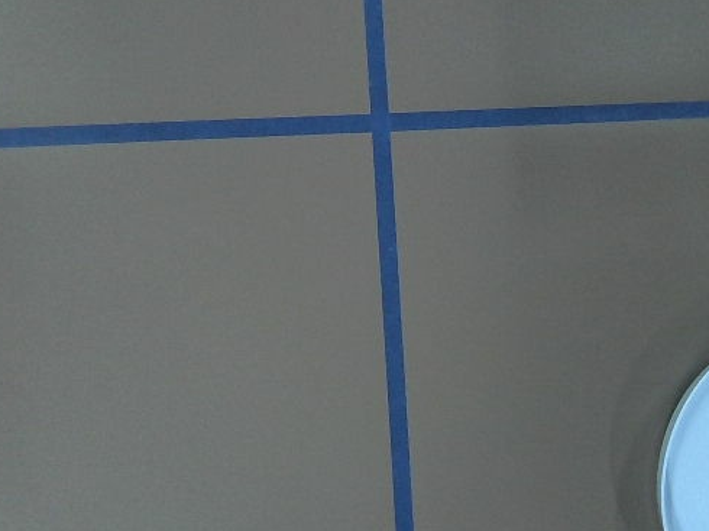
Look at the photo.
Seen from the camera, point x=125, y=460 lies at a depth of 36 cm.
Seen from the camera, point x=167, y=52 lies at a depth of 36 cm.
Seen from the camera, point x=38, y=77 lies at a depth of 36 cm.
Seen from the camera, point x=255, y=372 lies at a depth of 36 cm.
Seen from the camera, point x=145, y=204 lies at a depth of 36 cm.
